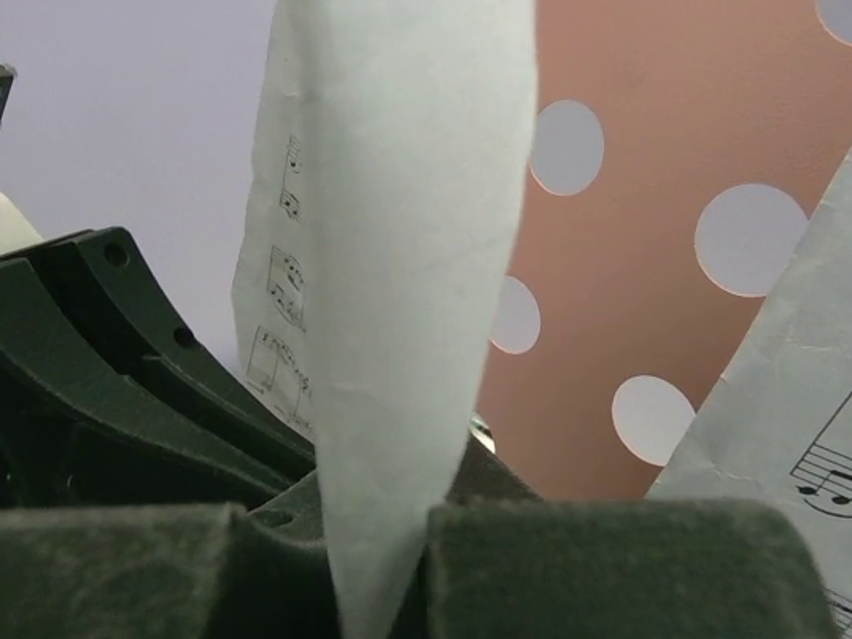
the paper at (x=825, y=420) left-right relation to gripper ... Right
